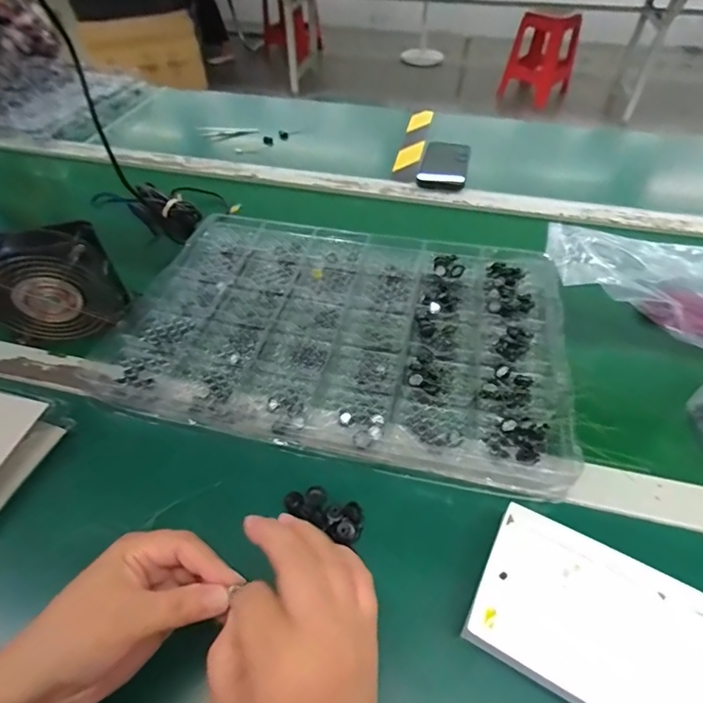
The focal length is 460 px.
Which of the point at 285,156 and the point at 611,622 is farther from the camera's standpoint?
the point at 285,156

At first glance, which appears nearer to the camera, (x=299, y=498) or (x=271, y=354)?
(x=299, y=498)

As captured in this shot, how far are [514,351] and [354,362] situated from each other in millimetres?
163

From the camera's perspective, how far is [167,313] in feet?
1.663

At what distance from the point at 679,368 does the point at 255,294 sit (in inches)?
19.93

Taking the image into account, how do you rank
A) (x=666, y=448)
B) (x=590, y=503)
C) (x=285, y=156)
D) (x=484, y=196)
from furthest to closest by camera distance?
(x=285, y=156)
(x=484, y=196)
(x=666, y=448)
(x=590, y=503)

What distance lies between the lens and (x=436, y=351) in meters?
0.460

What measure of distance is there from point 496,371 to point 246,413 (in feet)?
0.793

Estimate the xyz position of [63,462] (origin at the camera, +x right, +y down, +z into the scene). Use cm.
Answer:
(-26.0, 10.0, 41.2)

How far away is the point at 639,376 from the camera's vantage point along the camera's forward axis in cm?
55.8

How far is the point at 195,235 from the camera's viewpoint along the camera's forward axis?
23.38 inches

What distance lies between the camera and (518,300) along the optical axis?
51.2cm

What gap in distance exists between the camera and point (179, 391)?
44.0cm

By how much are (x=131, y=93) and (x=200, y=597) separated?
121.4 cm

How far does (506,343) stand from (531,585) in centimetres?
22.7

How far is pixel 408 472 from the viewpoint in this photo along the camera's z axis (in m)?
0.391

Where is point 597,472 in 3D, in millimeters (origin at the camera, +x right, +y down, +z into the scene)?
(207, 103, 387)

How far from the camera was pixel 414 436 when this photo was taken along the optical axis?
0.404 metres

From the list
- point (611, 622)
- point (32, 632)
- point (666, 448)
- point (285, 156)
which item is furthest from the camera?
point (285, 156)

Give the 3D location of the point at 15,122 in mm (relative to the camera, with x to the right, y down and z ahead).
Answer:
(-680, -463, 928)

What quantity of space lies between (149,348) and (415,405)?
0.275 metres

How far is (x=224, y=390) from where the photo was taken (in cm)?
43.7

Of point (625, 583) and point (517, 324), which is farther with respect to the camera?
point (517, 324)
